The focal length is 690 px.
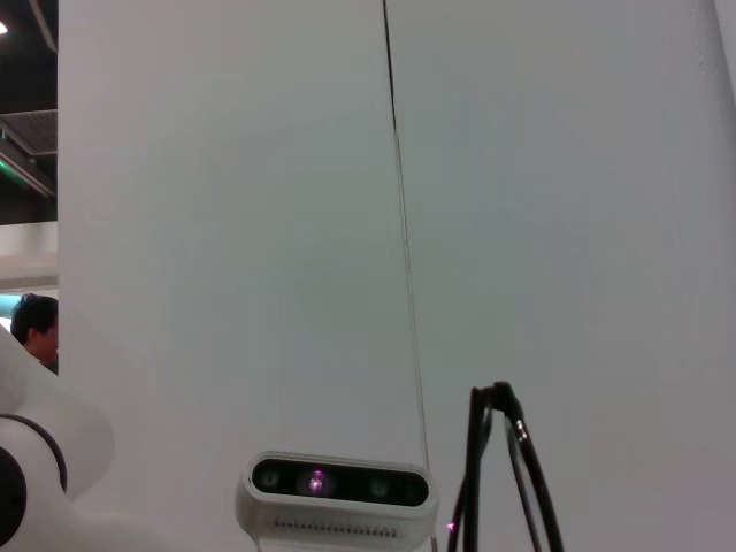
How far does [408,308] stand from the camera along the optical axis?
788 mm

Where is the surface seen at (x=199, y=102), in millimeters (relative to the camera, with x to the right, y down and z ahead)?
(-215, -213, 853)

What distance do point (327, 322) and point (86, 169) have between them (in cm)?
34.6

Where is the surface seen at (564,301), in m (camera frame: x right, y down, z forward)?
(0.212, 0.027, 0.784)

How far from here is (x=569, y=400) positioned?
29.99 inches

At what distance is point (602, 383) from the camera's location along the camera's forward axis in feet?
2.51

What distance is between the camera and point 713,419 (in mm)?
749

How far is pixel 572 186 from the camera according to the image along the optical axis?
0.81m

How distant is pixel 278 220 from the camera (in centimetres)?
81.6

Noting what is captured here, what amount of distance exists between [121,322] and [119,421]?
0.11 m

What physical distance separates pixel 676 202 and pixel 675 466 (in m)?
0.29

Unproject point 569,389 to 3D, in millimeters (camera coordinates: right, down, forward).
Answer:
(212, 122, 764)

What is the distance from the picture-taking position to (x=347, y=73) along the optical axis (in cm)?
85.2

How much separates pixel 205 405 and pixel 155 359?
77mm

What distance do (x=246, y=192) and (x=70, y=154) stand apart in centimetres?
22.0

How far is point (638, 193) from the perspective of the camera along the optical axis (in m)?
0.80

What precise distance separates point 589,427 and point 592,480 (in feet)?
0.18

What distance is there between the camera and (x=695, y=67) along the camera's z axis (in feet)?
2.71
